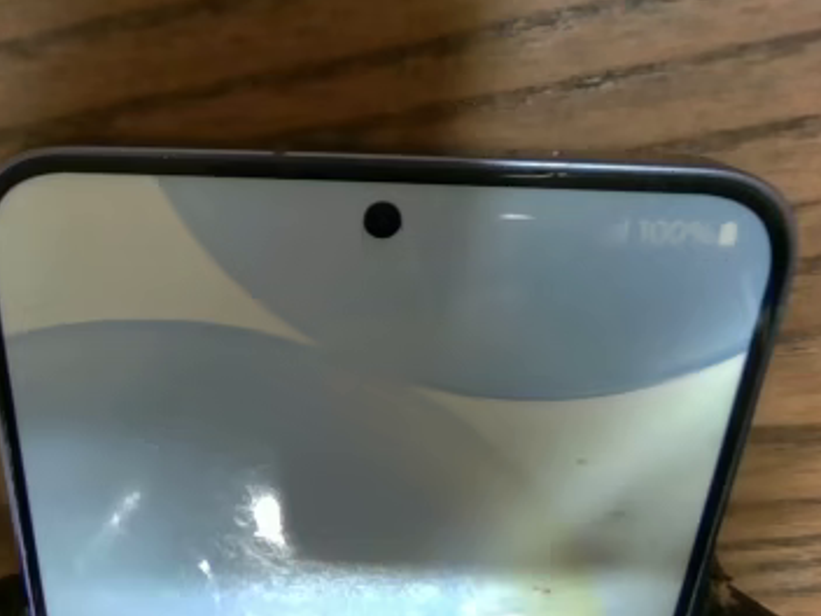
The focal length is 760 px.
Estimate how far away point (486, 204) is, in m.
0.072
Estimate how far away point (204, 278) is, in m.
0.075
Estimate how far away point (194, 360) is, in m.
0.078
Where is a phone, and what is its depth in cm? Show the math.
Location: (376, 372)
Opposite edges: (5, 457), (735, 457)
Size in the image = 735 − 5 = 730 px
Actual size ≈ 7.9 cm
Depth = focal length × actual size ÷ size in the image = 760 × 7.9 ÷ 730 = 8.2 cm
